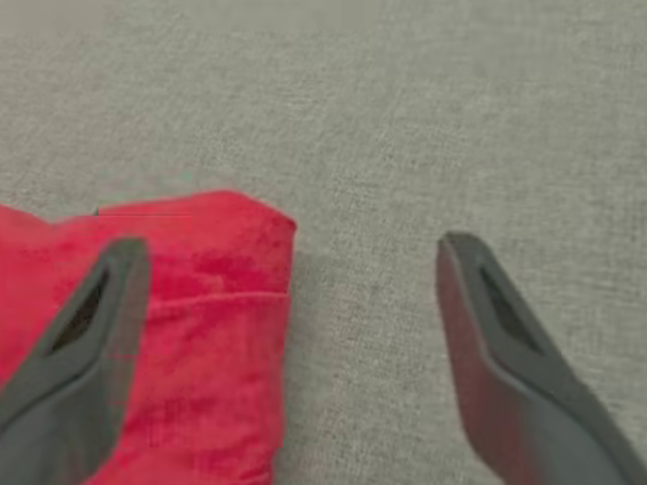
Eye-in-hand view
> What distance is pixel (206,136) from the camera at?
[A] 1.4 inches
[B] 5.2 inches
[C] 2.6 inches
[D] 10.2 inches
[D] 10.2 inches
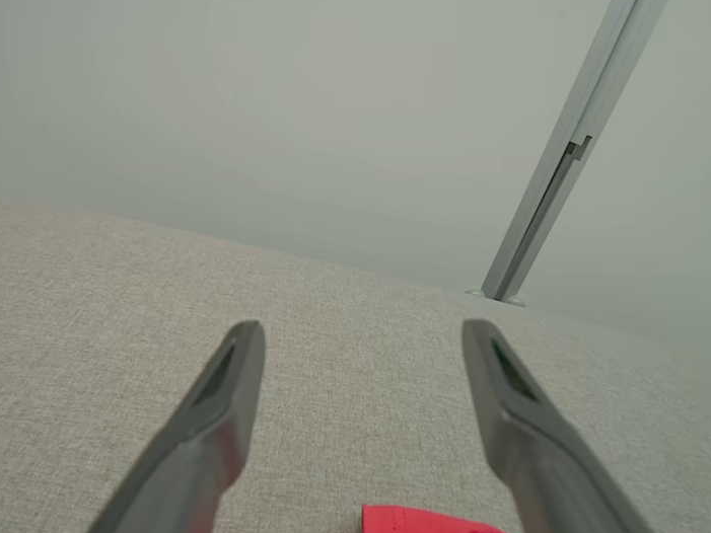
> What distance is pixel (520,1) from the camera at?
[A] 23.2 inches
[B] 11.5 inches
[A] 23.2 inches
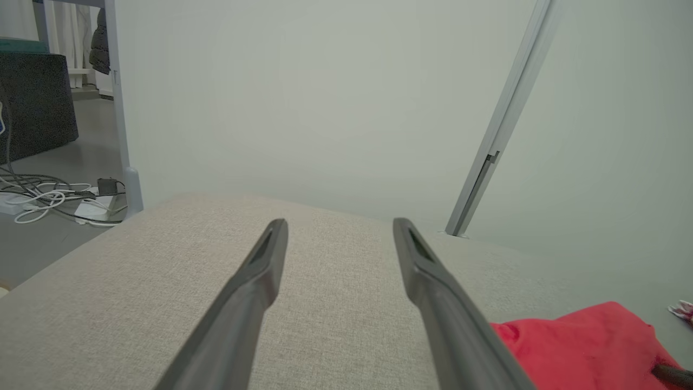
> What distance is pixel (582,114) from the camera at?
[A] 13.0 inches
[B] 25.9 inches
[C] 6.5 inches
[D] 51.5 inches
[B] 25.9 inches
